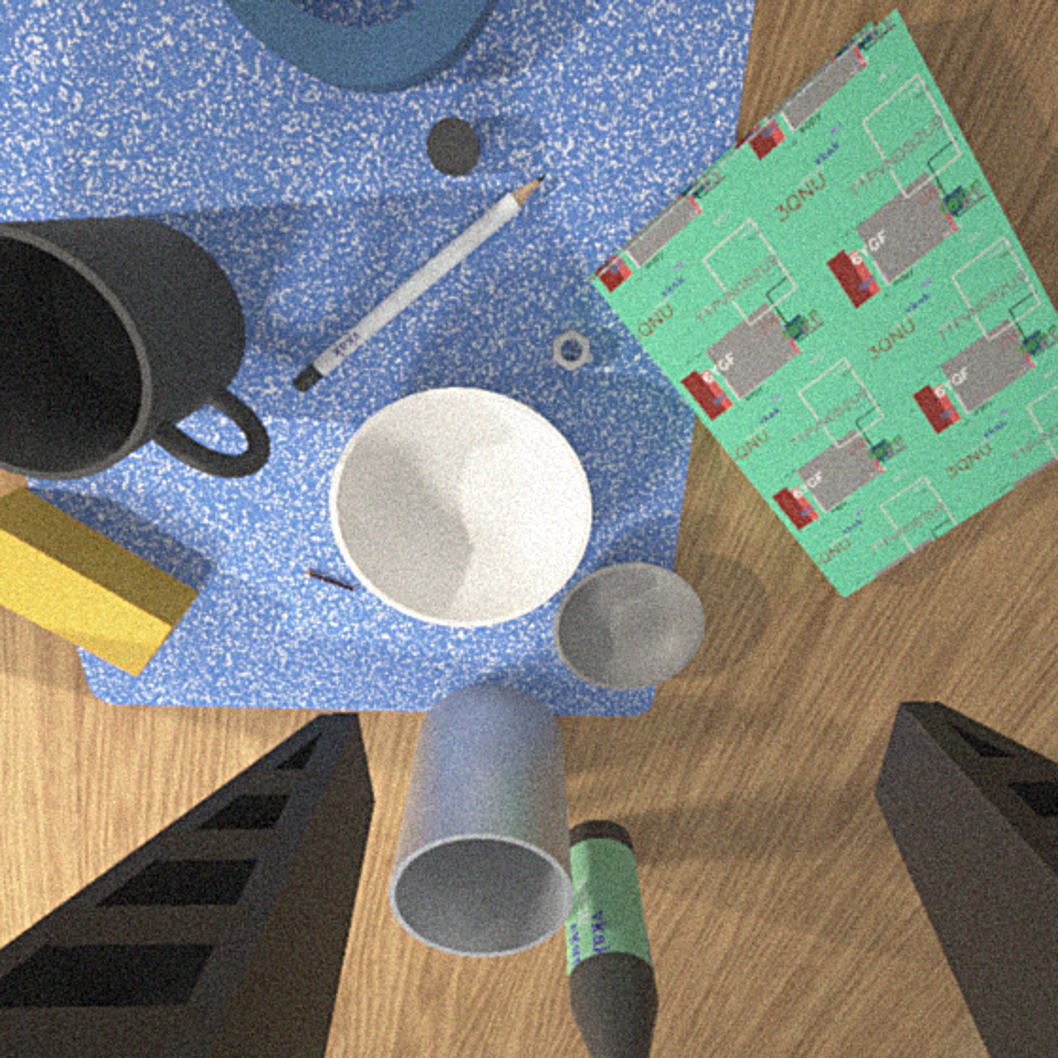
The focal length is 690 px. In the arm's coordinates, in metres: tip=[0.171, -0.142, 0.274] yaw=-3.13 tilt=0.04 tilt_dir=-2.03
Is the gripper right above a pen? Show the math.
Pen: pixel (416, 286)
Where the gripper would land: (552, 357)
Gap right in the picture: about -0.059 m
Gap up in the picture: about 0.034 m
Picture right, in the arm's axes = (cos(yaw), sin(yaw)) = (cos(-3.13), sin(-3.13)) = (-1.000, -0.012)
Picture up, in the arm's axes = (-sin(yaw), cos(yaw)) = (0.012, -1.000)
Move = gap right * picture right + gap up * picture up = -0.059 * (-1.000, -0.012) + 0.034 * (0.012, -1.000) = (0.059, -0.033) m
Goal = tip + move = (0.171, -0.142) + (0.059, -0.033) = (0.230, -0.175) m
Distance to move = sqrt(0.059^2 + (-0.033)^2) = 0.068 m
Lined up (within 0.02 m)? 0.068 >= 0.02, so no
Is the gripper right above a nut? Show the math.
Nut: pixel (579, 358)
Where the gripper would land: (552, 357)
Gap right in the picture: about 0.012 m
Gap up in the picture: about 0.001 m
Picture right, in the arm's axes = (cos(yaw), sin(yaw)) = (cos(-3.13), sin(-3.13)) = (-1.000, -0.012)
Picture up, in the arm's axes = (-sin(yaw), cos(yaw)) = (0.012, -1.000)
Move = gap right * picture right + gap up * picture up = 0.012 * (-1.000, -0.012) + 0.001 * (0.012, -1.000) = (-0.012, -0.001) m
Goal = tip + move = (0.171, -0.142) + (-0.012, -0.001) = (0.159, -0.143) m
Distance to move = sqrt((-0.012)^2 + (-0.001)^2) = 0.012 m
Lined up (within 0.02 m)? 0.012 < 0.02, so yes
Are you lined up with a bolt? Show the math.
Bolt: pixel (324, 579)
Where the gripper would land: (552, 357)
Gap right in the picture: about -0.123 m
Gap up in the picture: about -0.114 m
Picture right, in the arm's axes = (cos(yaw), sin(yaw)) = (cos(-3.13), sin(-3.13)) = (-1.000, -0.012)
Picture up, in the arm's axes = (-sin(yaw), cos(yaw)) = (0.012, -1.000)
Move = gap right * picture right + gap up * picture up = -0.123 * (-1.000, -0.012) + (-0.114) * (0.012, -1.000) = (0.122, 0.115) m
Goal = tip + move = (0.171, -0.142) + (0.122, 0.115) = (0.293, -0.027) m
Distance to move = sqrt(0.122^2 + 0.115^2) = 0.168 m
Lined up (within 0.02 m)? 0.168 >= 0.02, so no
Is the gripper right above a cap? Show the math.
Cap: pixel (452, 146)
Where the gripper would land: (552, 357)
Gap right in the picture: about -0.038 m
Gap up in the picture: about 0.086 m
Picture right, in the arm's axes = (cos(yaw), sin(yaw)) = (cos(-3.13), sin(-3.13)) = (-1.000, -0.012)
Picture up, in the arm's axes = (-sin(yaw), cos(yaw)) = (0.012, -1.000)
Move = gap right * picture right + gap up * picture up = -0.038 * (-1.000, -0.012) + 0.086 * (0.012, -1.000) = (0.039, -0.086) m
Goal = tip + move = (0.171, -0.142) + (0.039, -0.086) = (0.210, -0.228) m
Distance to move = sqrt(0.039^2 + (-0.086)^2) = 0.094 m
Lined up (within 0.02 m)? 0.094 >= 0.02, so no
